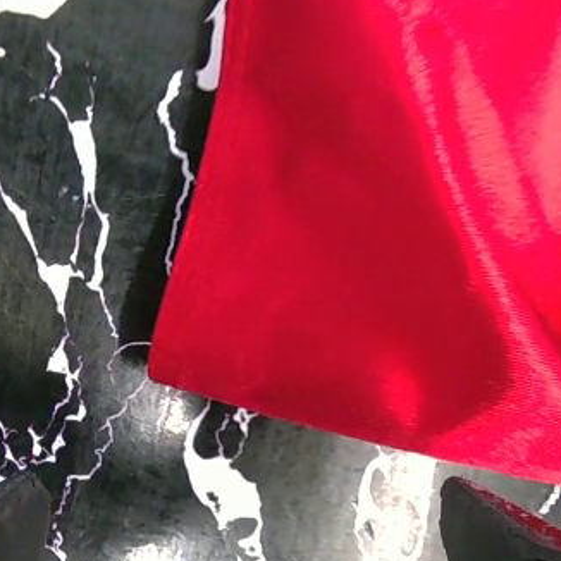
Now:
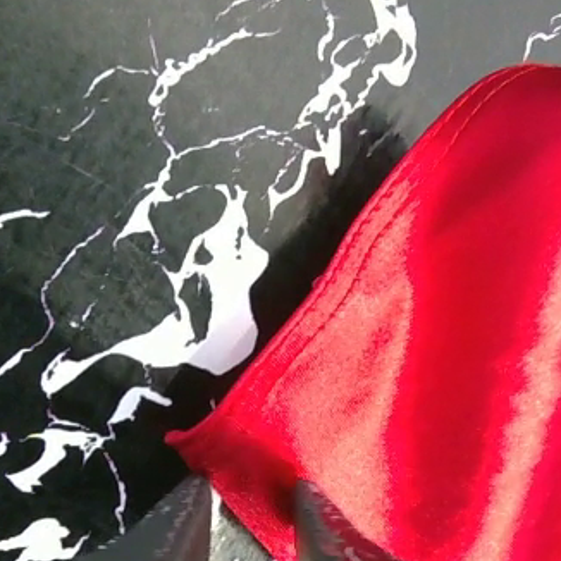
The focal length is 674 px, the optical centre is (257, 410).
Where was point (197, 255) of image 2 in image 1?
out of view
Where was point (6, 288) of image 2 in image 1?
out of view
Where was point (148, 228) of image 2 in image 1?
out of view
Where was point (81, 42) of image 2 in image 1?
out of view
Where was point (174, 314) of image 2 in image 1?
out of view
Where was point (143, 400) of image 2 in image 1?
out of view
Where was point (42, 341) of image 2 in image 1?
out of view
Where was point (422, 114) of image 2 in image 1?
out of view
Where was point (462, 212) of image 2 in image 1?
out of view
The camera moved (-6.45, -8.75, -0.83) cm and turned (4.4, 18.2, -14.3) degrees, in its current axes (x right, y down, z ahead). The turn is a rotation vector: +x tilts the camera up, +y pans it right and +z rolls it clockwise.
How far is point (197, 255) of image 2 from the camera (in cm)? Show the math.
Same point in image 1: out of view, so can't triangulate
Depth by eye ≈ 14.2 cm
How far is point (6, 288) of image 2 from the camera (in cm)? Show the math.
Same point in image 1: out of view, so can't triangulate
Depth by eye ≈ 12.3 cm
